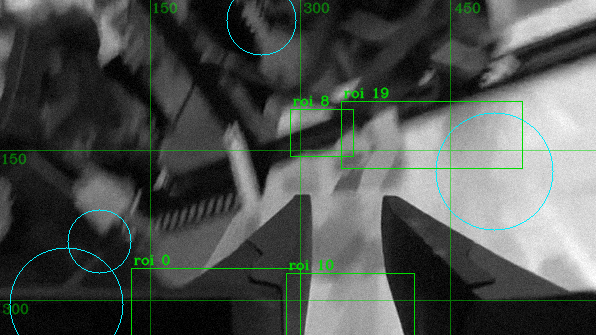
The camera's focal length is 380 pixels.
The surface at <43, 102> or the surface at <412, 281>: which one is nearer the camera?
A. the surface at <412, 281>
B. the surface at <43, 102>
A
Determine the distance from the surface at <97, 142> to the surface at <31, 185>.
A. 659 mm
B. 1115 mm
A
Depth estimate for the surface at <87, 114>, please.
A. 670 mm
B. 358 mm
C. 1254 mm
A
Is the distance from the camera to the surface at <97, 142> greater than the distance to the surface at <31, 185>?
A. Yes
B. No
B
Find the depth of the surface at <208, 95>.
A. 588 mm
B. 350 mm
A
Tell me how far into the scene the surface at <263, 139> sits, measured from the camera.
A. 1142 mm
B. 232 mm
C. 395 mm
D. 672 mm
D
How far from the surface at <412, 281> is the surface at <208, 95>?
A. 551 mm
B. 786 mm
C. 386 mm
A
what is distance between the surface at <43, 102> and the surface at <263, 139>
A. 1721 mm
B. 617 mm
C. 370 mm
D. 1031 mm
C
